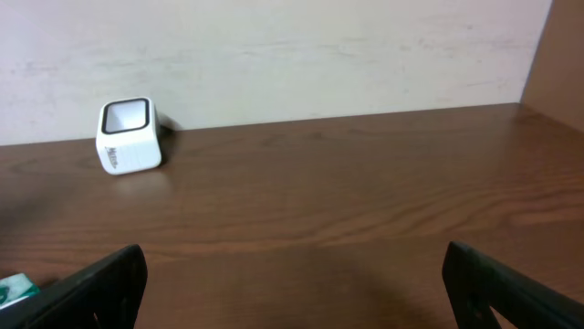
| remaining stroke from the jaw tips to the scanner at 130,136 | 35 centimetres |
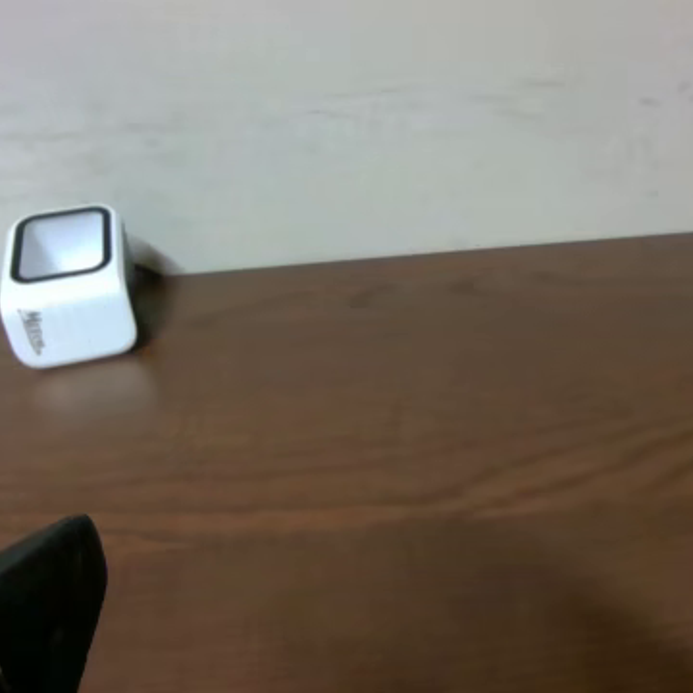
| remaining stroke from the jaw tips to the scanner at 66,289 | 35 centimetres |
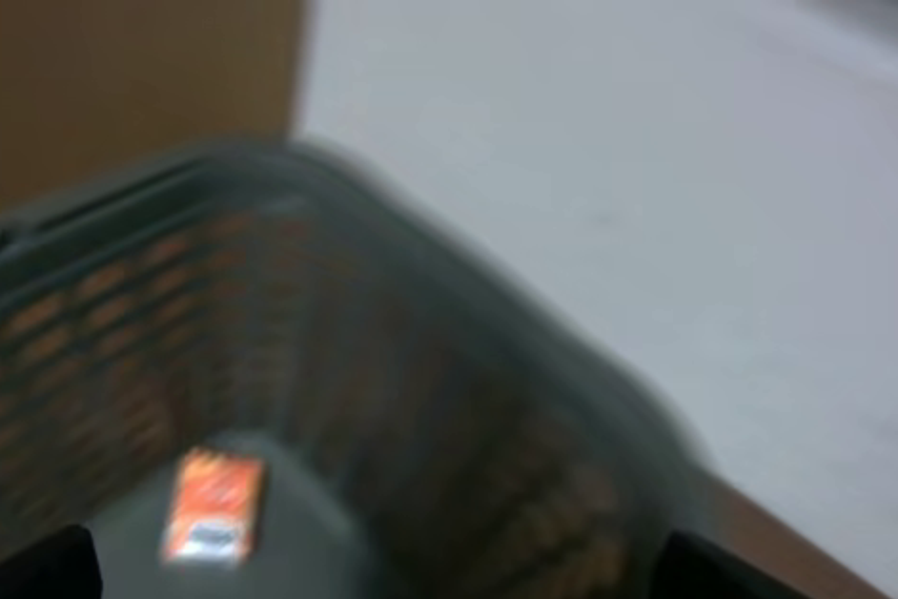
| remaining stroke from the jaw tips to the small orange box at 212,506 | 27 centimetres |
